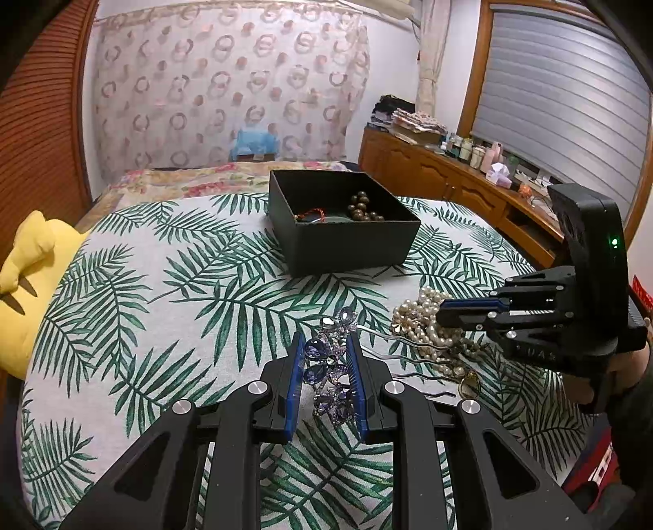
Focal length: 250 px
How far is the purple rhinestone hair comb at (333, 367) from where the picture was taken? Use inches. 4.8
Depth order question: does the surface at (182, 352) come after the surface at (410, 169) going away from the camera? Nope.
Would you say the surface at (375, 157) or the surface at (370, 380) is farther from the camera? surface at (375, 157)
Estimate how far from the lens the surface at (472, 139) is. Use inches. 59.8
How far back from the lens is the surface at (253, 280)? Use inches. 8.5
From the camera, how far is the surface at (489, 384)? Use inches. 6.6
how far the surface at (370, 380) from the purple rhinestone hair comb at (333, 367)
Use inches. 1.6
